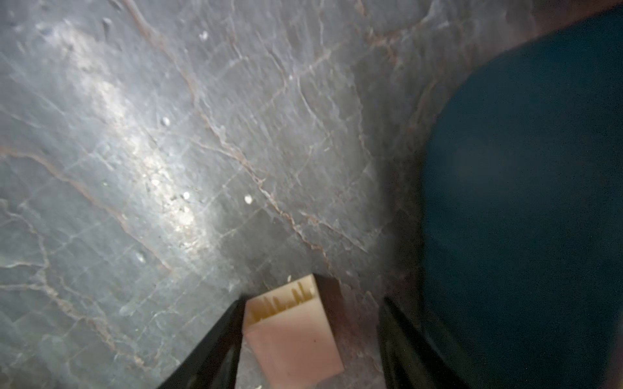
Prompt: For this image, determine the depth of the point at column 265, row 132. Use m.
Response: about 0.081 m

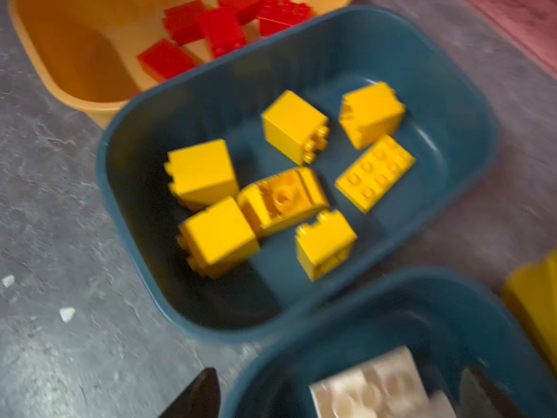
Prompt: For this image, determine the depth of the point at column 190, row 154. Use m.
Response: about 0.242 m

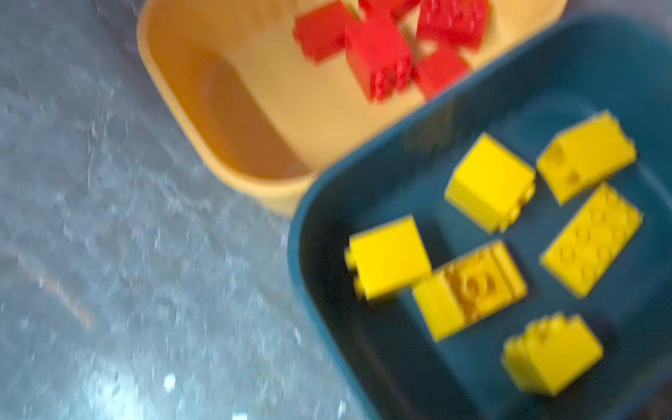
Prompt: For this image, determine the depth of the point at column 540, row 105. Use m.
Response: about 0.270 m

